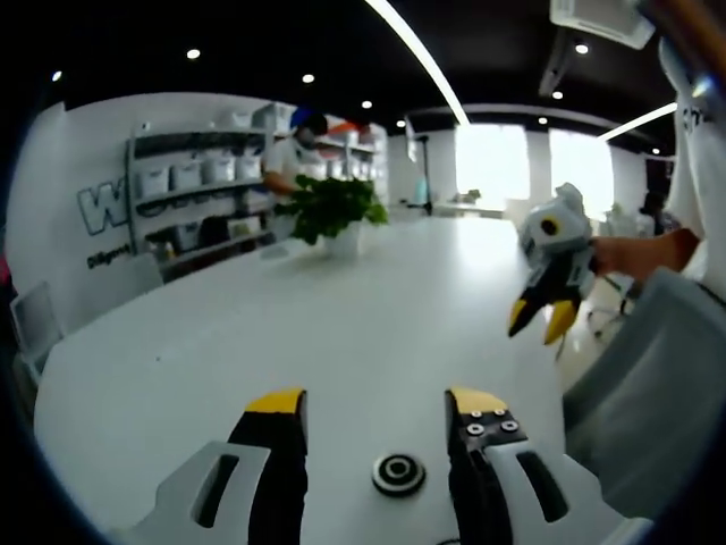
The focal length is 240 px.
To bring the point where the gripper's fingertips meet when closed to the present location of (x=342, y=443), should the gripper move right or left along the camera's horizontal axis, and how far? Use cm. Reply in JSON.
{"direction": "left", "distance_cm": 3.2}

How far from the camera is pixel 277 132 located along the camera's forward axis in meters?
2.143

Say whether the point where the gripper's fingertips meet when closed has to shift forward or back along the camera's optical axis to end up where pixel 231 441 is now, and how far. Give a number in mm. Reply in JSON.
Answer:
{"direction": "back", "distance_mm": 57}

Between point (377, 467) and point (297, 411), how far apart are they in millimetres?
121

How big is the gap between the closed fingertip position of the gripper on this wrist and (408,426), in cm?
13.5

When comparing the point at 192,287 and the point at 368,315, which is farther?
the point at 192,287

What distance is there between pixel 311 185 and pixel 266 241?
7.475 feet

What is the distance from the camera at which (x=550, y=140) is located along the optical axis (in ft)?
11.006

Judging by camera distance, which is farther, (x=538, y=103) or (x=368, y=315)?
(x=538, y=103)

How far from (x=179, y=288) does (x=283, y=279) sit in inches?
16.78

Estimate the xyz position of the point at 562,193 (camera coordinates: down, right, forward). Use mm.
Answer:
(-102, 232, 210)

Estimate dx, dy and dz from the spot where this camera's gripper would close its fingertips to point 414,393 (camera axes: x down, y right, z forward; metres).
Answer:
(0.075, 0.047, 0.137)

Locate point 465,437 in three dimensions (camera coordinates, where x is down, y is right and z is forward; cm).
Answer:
(5.8, 3.4, 6.9)

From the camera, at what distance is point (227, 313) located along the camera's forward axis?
47.1 centimetres

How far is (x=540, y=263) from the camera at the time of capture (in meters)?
0.263

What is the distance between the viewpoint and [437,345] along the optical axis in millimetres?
336

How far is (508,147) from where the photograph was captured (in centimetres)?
391.4

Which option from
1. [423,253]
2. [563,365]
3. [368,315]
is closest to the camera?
[563,365]

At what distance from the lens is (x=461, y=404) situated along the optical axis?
0.091 metres

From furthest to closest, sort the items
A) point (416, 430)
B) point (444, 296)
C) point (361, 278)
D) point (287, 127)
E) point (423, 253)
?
1. point (287, 127)
2. point (423, 253)
3. point (361, 278)
4. point (444, 296)
5. point (416, 430)

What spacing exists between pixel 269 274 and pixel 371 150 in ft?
12.558

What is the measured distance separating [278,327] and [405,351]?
0.235 m

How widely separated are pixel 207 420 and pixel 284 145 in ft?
5.071

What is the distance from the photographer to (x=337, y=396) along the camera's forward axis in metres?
0.255

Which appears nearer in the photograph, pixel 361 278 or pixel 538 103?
pixel 361 278

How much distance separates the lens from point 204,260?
2.101 meters

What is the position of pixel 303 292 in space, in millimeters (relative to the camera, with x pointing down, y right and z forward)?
(34, -163, 566)
